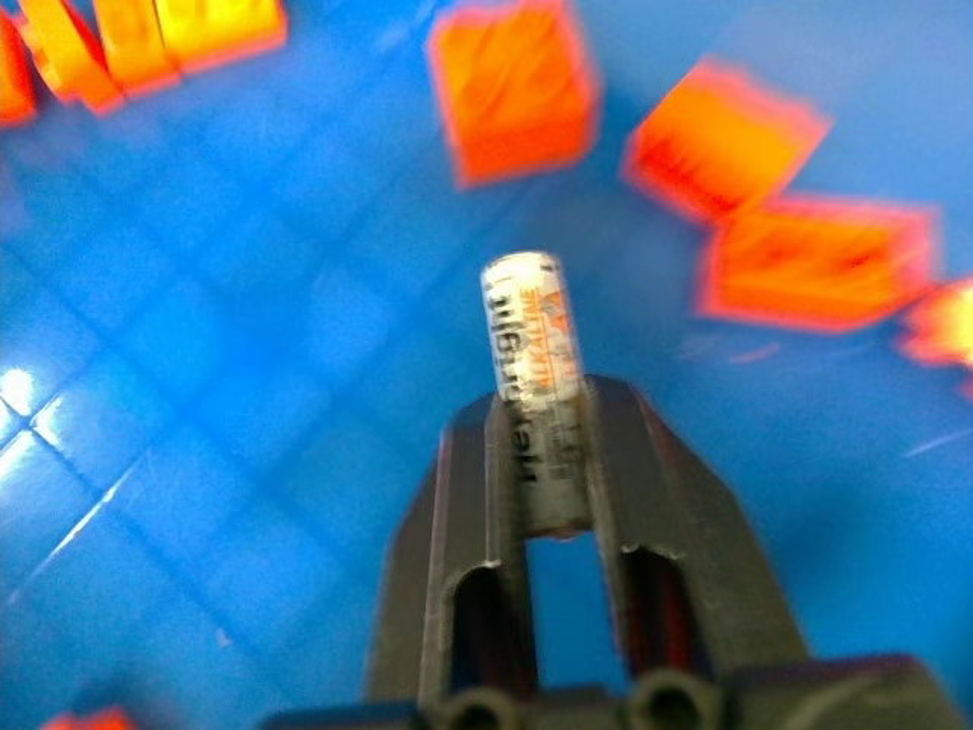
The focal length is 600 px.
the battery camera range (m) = 0.101
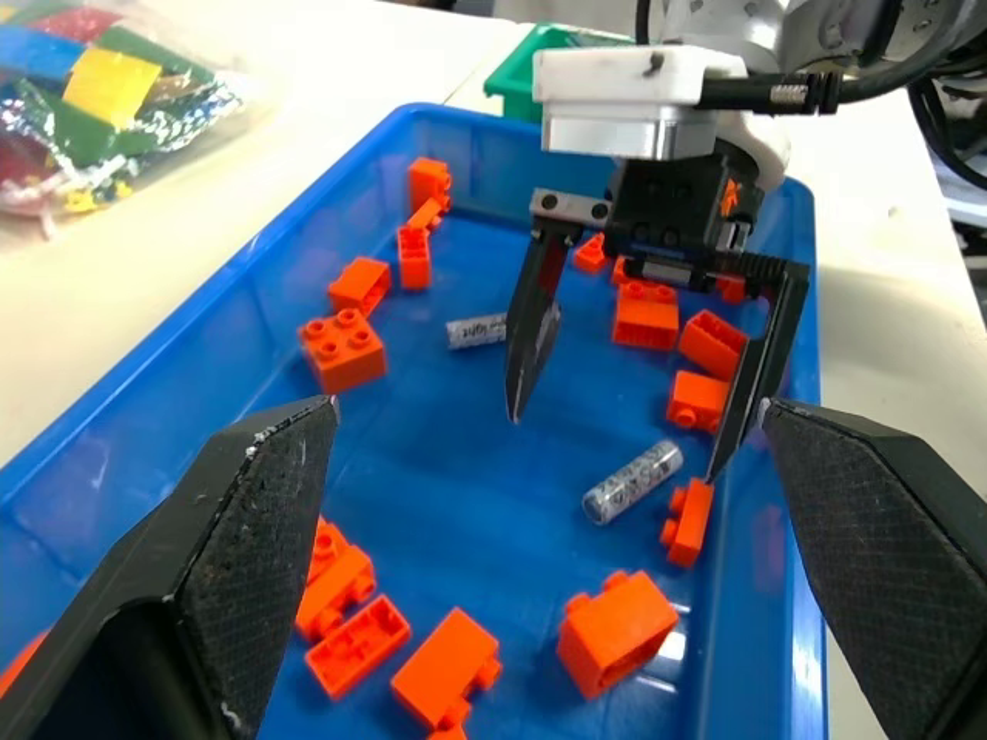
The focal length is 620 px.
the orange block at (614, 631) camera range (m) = 0.181
